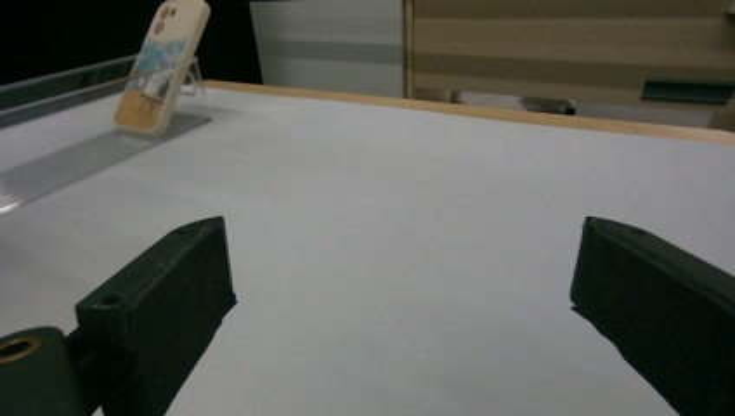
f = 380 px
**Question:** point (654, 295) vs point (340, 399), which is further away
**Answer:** point (340, 399)

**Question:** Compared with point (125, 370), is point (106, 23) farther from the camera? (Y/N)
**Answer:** Y

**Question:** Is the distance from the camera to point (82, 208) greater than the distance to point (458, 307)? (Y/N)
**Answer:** Y

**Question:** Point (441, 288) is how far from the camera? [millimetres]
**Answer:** 210

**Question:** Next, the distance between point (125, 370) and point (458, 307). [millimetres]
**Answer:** 167

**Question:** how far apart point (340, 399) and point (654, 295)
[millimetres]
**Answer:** 129

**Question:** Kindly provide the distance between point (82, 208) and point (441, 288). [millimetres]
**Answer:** 291

